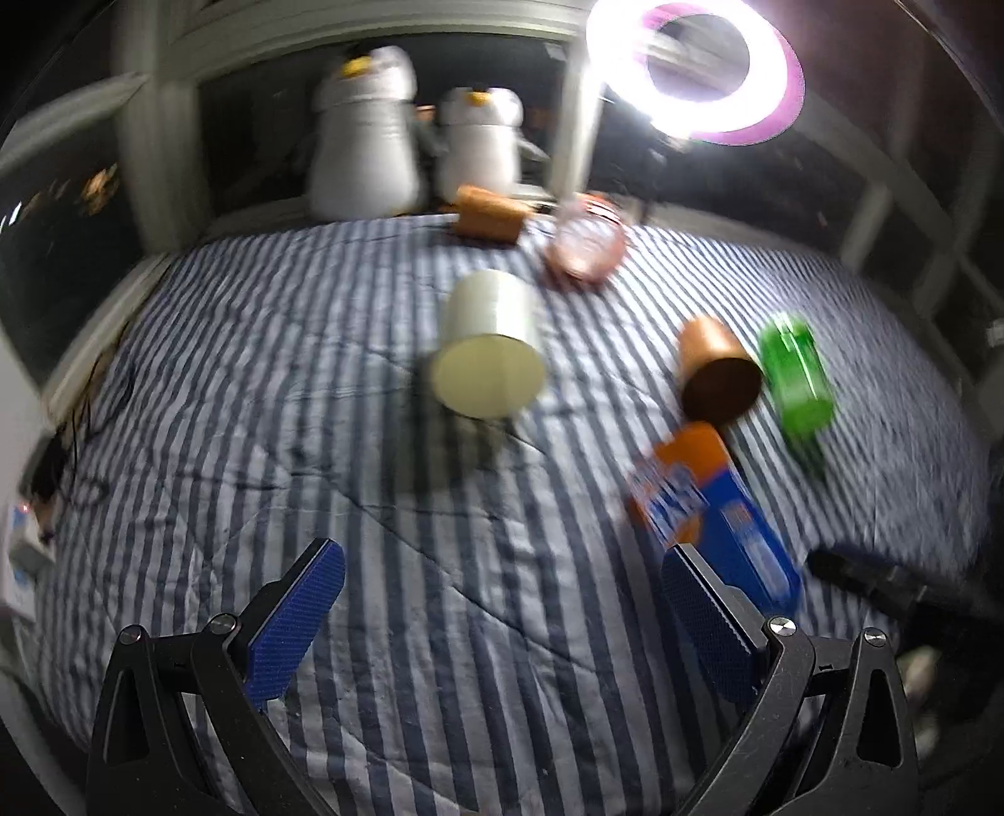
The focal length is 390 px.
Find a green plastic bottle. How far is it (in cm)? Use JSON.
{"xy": [789, 358], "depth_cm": 29.0}
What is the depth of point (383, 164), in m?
0.415
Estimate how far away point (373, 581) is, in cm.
19.4
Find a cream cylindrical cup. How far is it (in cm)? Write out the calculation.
Location: (489, 372)
Endpoints: (439, 334), (542, 356)
Apparent size = √((542 − 439)² + (356 − 334)²) = 105 px
True size ≈ 6.6 cm
Depth = focal length × true size ÷ apparent size = 390 × 6.6 ÷ 105 = 24.5 cm
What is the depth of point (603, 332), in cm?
35.0
